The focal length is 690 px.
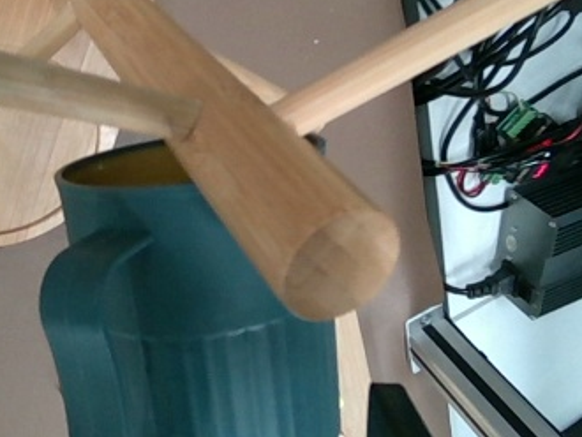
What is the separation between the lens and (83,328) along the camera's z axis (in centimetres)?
15.5

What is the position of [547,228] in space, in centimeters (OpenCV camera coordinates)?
(21.5, 0.7, 61.0)

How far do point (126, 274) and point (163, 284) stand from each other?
0.40 inches

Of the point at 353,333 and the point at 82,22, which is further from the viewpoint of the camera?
the point at 353,333

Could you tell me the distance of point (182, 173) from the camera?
0.184 m

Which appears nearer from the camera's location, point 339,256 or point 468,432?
point 339,256

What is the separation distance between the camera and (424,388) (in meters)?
0.741

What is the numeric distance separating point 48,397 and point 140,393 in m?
0.359

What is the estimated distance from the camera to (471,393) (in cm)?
61.2

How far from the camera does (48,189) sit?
399 millimetres

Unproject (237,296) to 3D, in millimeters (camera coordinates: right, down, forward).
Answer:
(-14, 20, 174)

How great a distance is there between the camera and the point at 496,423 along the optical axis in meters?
0.587

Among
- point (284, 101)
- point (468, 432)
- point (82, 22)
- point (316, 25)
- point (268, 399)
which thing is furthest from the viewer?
point (468, 432)

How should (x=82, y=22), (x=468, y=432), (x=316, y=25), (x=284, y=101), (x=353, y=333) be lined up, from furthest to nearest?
(x=468, y=432) > (x=353, y=333) > (x=316, y=25) > (x=82, y=22) > (x=284, y=101)

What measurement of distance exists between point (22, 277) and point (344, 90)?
34.7 cm

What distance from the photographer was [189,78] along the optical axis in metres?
0.162

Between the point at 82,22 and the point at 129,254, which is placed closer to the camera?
the point at 129,254

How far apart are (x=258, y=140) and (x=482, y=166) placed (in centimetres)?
47.0

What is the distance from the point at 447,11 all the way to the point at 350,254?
0.189 feet

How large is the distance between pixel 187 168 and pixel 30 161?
0.267m

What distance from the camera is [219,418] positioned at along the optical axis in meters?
0.184

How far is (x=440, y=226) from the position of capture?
61.7 centimetres

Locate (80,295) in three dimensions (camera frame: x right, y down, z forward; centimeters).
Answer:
(-4.9, 1.8, 15.6)
